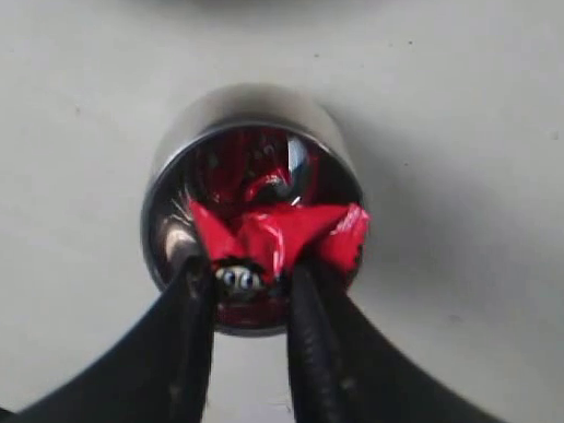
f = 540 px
The side offset from the fingertips to the cup at x=238, y=108 works out to 4 mm to the left.
Counting only the direction the gripper points, the cup at x=238, y=108 is ahead of the jaw tips by 51 mm.
To point straight at the cup at x=238, y=108, the robot's hand shifts in its camera picture up.
